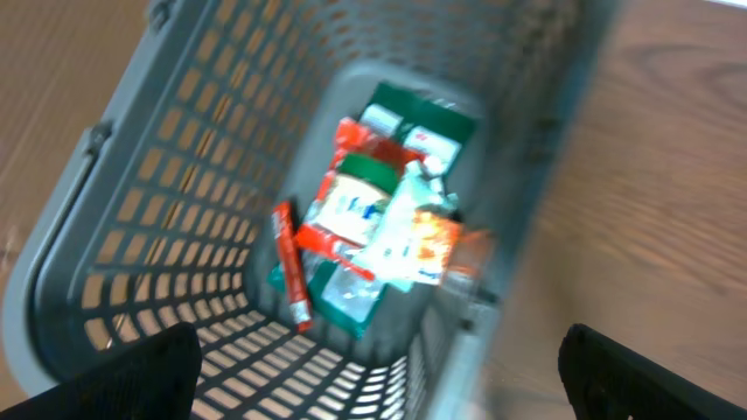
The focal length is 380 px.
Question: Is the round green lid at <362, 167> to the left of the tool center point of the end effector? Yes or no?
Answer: yes

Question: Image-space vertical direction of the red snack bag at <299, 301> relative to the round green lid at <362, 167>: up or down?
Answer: down

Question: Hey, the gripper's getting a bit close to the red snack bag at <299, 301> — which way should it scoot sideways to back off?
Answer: right

